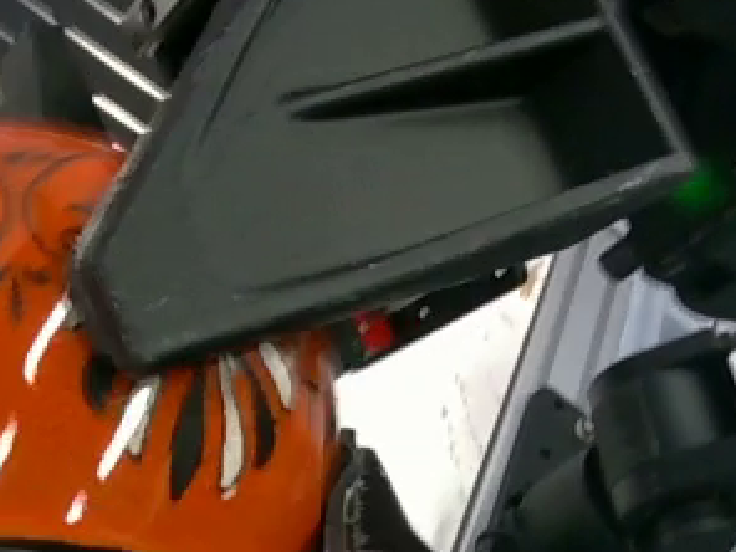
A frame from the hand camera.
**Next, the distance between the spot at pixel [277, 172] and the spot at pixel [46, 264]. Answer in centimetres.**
Estimated: 2.6 cm.

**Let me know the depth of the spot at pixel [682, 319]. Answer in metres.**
The spot at pixel [682, 319] sits about 0.722 m away.

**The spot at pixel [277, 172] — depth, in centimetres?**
Looks like 10.5 cm.

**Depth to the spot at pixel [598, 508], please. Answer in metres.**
About 0.448 m from the camera.

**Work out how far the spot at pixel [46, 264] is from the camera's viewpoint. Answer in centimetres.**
I'd say 9.6 cm.

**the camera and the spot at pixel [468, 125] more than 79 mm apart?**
Yep.

